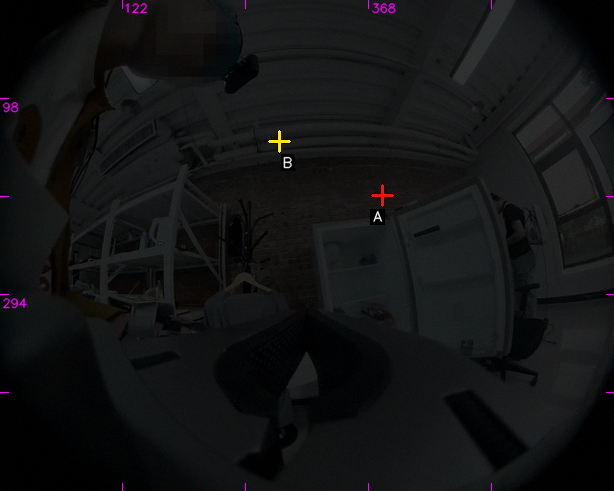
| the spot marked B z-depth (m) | 1.27 |
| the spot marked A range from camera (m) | 1.44 |
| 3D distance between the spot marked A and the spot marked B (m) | 1.22 |
